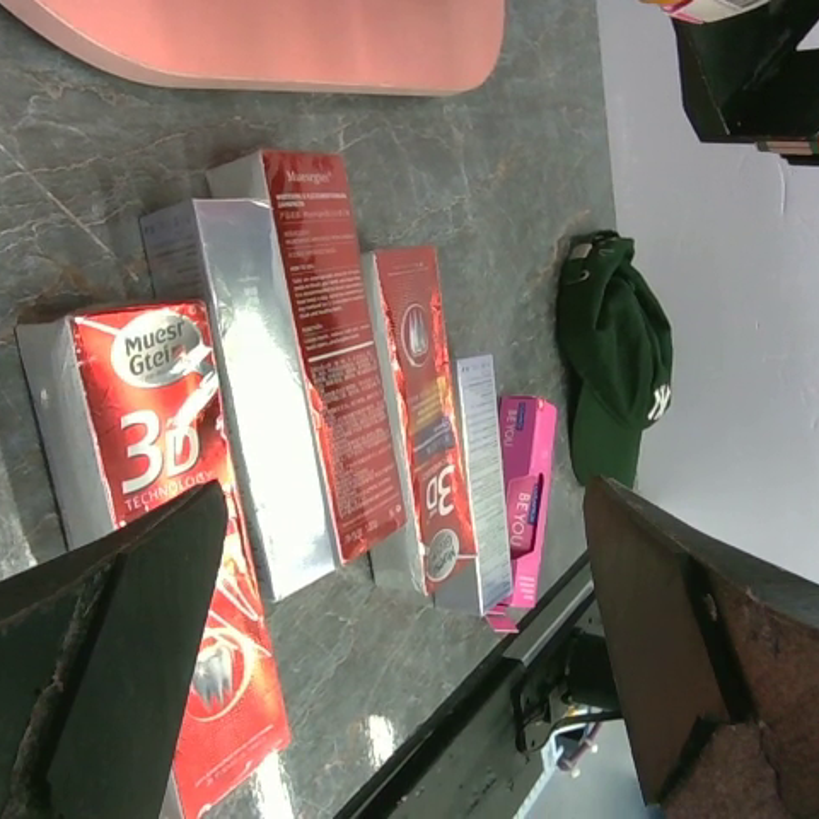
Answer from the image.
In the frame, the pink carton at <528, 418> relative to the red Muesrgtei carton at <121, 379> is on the right.
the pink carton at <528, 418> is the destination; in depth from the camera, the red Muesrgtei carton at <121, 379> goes farther
